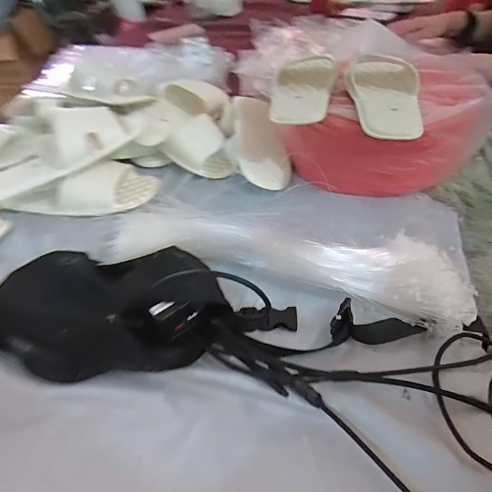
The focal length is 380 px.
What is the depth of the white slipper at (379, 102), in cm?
55.3
